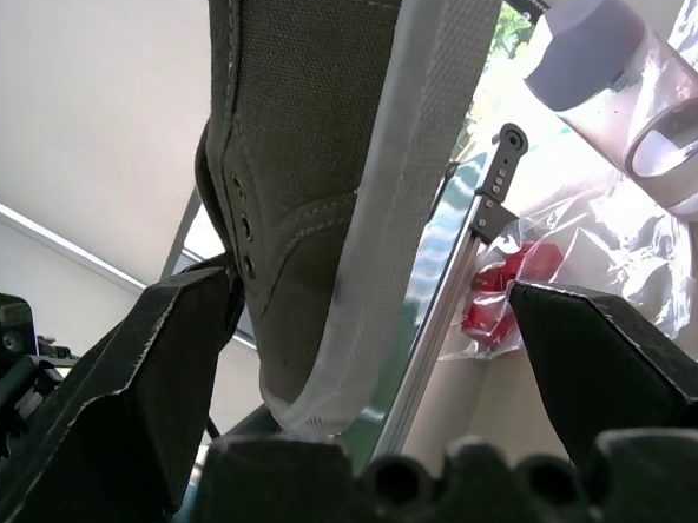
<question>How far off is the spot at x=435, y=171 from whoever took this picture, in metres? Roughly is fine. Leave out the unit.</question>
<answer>0.09</answer>
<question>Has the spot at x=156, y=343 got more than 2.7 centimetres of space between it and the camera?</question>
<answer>yes</answer>
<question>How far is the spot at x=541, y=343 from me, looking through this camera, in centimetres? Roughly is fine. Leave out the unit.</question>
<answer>9</answer>
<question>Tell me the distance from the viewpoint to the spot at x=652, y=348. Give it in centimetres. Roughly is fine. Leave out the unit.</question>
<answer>7</answer>
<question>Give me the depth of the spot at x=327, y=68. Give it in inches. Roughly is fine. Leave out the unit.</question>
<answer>3</answer>
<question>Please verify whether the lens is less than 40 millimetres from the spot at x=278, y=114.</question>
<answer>no</answer>
